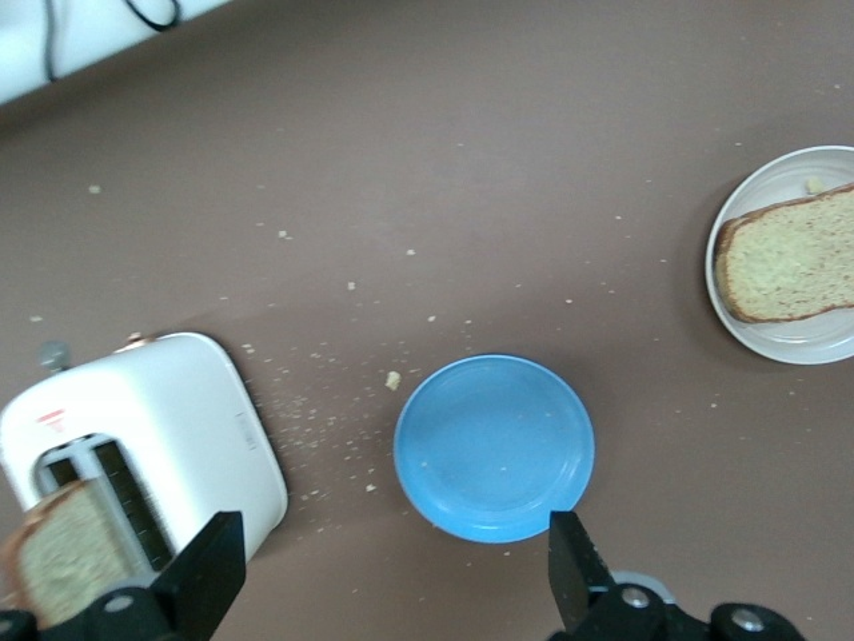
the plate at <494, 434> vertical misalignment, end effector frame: Down by 8 centimeters
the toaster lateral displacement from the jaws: Left by 21 centimeters
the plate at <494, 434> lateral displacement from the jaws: Right by 7 centimeters
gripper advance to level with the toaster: 23 centimeters
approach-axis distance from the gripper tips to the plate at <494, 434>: 36 centimeters
